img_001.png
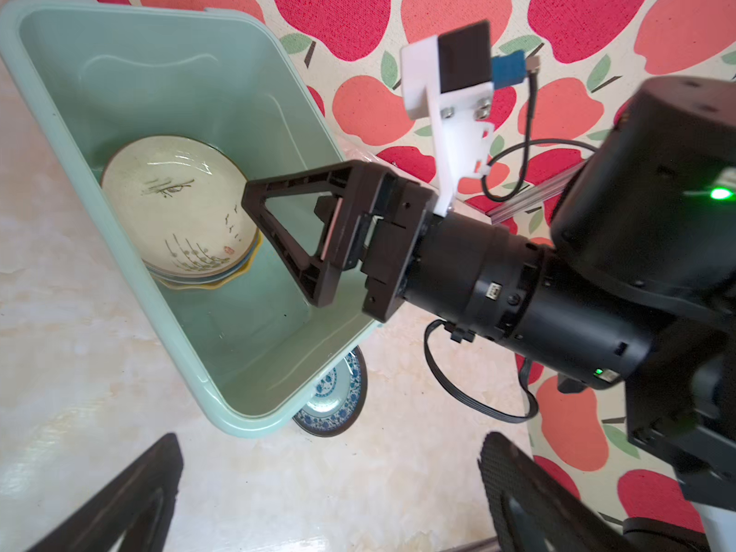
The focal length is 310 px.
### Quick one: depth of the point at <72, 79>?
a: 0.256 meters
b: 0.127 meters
a

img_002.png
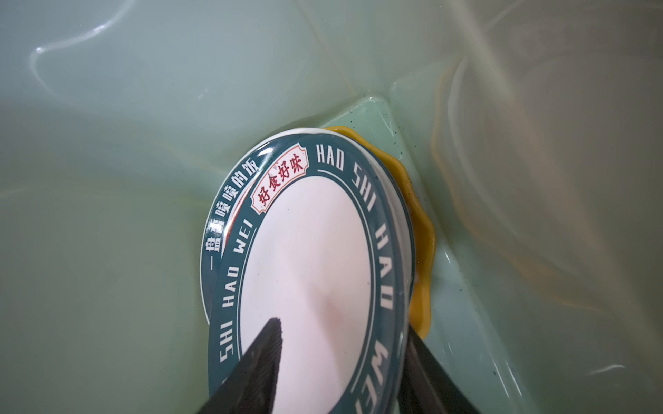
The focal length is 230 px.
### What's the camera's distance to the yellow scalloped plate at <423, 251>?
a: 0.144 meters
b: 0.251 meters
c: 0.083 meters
a

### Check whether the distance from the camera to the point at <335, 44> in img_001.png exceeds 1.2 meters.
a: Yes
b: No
b

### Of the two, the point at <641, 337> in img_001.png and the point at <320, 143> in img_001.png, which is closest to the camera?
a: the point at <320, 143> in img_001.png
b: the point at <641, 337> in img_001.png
b

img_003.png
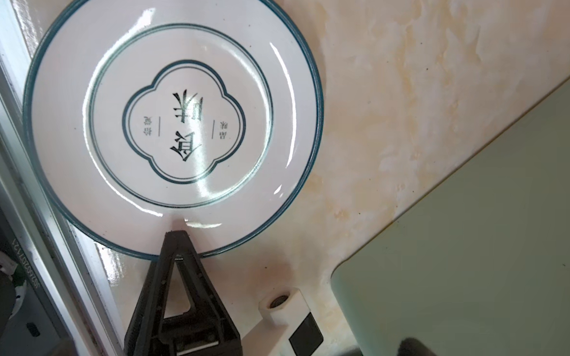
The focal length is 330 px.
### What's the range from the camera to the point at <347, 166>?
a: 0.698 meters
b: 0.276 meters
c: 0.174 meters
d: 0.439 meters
b

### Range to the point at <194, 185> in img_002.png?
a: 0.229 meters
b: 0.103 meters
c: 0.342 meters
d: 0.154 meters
a

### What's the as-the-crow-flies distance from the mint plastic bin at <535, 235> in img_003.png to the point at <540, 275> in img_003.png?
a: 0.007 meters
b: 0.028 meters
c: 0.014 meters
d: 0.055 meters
b

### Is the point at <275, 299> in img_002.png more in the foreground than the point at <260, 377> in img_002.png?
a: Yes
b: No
b

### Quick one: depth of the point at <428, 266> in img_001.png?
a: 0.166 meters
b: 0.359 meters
a

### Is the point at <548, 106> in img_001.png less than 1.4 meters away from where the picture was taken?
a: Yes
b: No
a

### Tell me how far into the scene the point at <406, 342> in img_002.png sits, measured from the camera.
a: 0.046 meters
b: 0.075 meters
b

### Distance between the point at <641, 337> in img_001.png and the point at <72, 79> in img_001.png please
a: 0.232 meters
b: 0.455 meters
b

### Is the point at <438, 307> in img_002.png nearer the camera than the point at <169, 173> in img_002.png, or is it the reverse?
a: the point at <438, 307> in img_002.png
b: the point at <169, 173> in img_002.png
a

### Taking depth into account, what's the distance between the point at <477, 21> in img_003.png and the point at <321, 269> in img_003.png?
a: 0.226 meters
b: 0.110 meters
a

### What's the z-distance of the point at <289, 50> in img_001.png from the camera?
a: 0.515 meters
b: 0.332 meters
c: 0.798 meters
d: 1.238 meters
a

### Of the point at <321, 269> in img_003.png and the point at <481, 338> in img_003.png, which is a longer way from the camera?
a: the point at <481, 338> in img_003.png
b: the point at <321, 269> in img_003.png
b

